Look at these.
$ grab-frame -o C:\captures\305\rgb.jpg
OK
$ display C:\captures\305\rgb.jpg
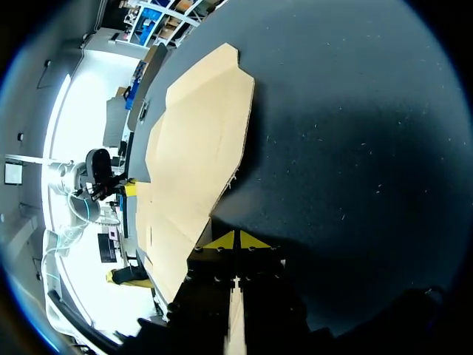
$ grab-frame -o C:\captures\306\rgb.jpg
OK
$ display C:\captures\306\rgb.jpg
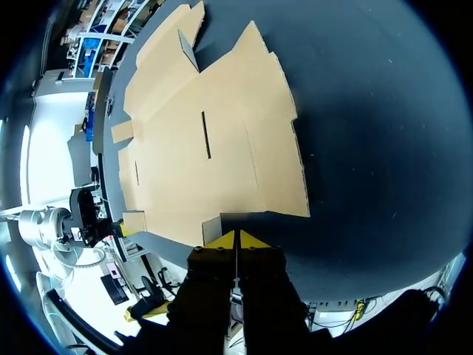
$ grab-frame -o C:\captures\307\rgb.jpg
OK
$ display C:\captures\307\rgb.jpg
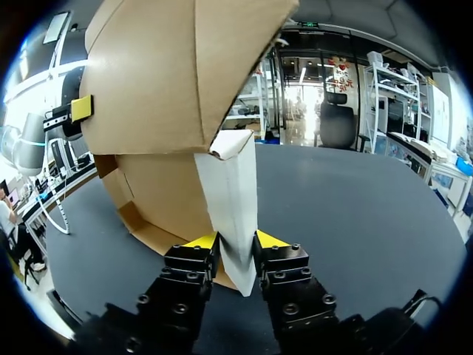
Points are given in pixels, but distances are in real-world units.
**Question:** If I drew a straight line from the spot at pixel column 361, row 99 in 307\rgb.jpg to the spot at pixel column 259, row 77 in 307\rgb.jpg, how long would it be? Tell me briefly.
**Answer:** About 200.8 centimetres, straight-line.

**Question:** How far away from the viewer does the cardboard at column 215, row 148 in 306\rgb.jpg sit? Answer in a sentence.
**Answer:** The cardboard at column 215, row 148 in 306\rgb.jpg sits about 12.6 centimetres away.

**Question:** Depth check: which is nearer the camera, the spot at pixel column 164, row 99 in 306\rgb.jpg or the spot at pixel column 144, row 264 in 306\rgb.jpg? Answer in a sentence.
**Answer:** The nearer one is the spot at pixel column 164, row 99 in 306\rgb.jpg.

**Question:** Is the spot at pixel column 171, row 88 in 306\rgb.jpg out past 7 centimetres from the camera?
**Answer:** Yes

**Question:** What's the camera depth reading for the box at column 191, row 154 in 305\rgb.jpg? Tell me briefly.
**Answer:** Estimated at 15.3 centimetres.

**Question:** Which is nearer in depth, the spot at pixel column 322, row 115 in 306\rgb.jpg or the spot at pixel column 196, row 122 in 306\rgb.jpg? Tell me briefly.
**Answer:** That's the spot at pixel column 322, row 115 in 306\rgb.jpg.

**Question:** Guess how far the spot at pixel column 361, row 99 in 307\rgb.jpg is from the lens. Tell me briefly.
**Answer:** 198.6 centimetres or so.

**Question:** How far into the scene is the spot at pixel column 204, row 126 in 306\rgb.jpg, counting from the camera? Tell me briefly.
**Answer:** The depth is 13.1 centimetres.

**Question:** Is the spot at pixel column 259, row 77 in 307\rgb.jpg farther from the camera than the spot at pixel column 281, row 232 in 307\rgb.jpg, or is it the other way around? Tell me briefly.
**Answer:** The spot at pixel column 259, row 77 in 307\rgb.jpg is further.

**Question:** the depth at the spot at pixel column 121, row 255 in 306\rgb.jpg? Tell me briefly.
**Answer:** About 90.9 centimetres from the camera.

